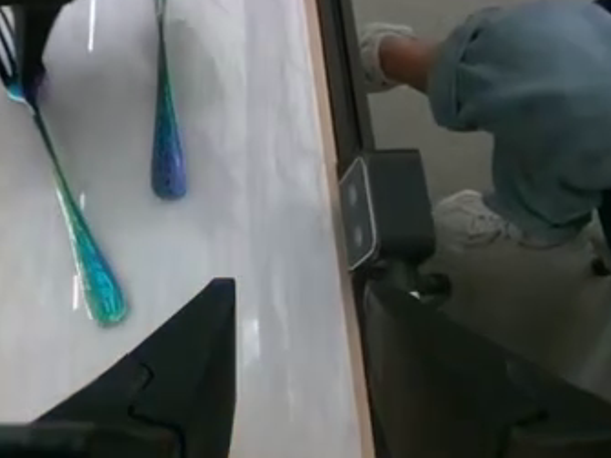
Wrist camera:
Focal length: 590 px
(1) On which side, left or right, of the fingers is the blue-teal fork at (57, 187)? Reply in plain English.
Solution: In the photo, the blue-teal fork at (57, 187) is found to the left of the gripper.
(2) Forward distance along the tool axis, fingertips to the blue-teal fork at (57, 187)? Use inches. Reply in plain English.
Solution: Only counting the approach direction, the blue-teal fork at (57, 187) is forward of the fingertip plane by 6.9 in.
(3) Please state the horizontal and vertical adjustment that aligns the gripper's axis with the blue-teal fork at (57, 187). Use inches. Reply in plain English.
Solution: To line the gripper up with the blue-teal fork at (57, 187) in its own frame, it should move 4.1 in to the left and 1.4 in down.
